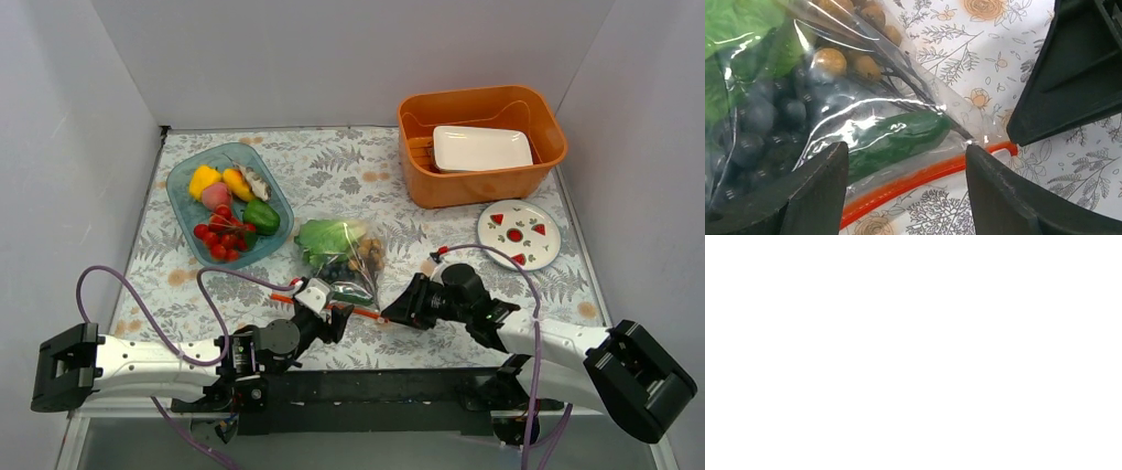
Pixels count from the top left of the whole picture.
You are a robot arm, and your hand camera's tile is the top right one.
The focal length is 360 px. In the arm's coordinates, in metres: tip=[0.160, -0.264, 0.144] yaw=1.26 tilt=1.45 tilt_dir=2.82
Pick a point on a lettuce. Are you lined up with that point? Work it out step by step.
Lettuce: pixel (705, 22)
Spot straight below the gripper: (891, 231)
Error right in the image: about -0.117 m
Error up in the image: about 0.090 m
Image right, in the arm's axes = (cos(yaw), sin(yaw)) = (cos(1.26), sin(1.26)) = (0.306, 0.952)
Image up, in the arm's axes = (-sin(yaw), cos(yaw)) = (-0.952, 0.306)
Move = error right * image right + error up * image up = -0.117 * (0.306, 0.952) + 0.090 * (-0.952, 0.306) = (-0.121, -0.084) m
Goal = tip + move = (0.160, -0.264) + (-0.121, -0.084) = (0.039, -0.348) m
Distance to move = sqrt((-0.121)^2 + (-0.084)^2) = 0.147 m
Lined up (within 0.02 m)? 0.147 >= 0.02, so no
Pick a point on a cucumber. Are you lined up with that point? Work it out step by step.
Cucumber: pixel (893, 143)
Spot straight below the gripper: (891, 231)
Error right in the image: about -0.002 m
Error up in the image: about 0.037 m
Image right, in the arm's axes = (cos(yaw), sin(yaw)) = (cos(1.26), sin(1.26)) = (0.306, 0.952)
Image up, in the arm's axes = (-sin(yaw), cos(yaw)) = (-0.952, 0.306)
Move = error right * image right + error up * image up = -0.002 * (0.306, 0.952) + 0.037 * (-0.952, 0.306) = (-0.036, 0.009) m
Goal = tip + move = (0.160, -0.264) + (-0.036, 0.009) = (0.124, -0.255) m
Distance to move = sqrt((-0.036)^2 + 0.009^2) = 0.037 m
Lined up (within 0.02 m)? 0.037 >= 0.02, so no
